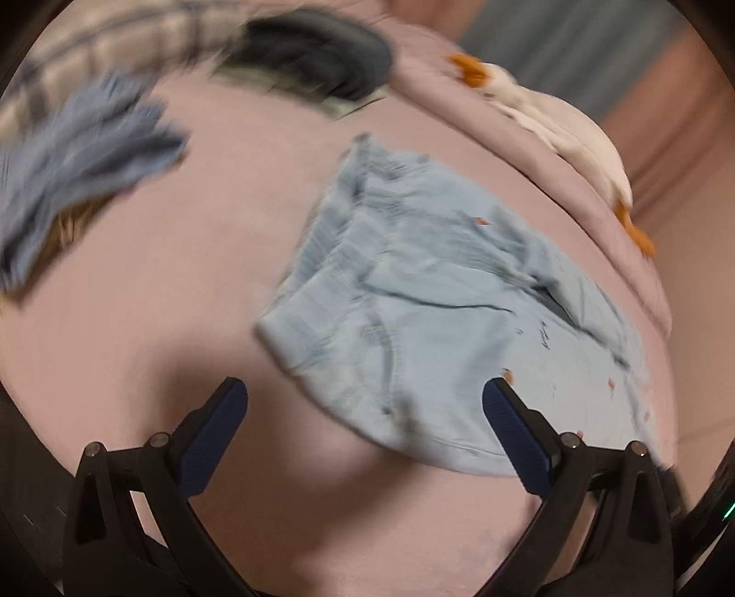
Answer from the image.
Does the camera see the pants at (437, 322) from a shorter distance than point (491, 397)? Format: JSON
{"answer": false}

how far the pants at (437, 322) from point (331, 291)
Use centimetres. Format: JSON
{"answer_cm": 7.4}

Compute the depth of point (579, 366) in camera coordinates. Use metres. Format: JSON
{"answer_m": 0.234}

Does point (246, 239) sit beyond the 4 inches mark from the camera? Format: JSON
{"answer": true}

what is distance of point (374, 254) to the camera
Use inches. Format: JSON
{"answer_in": 7.6}

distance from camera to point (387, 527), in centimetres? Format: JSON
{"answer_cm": 10.1}

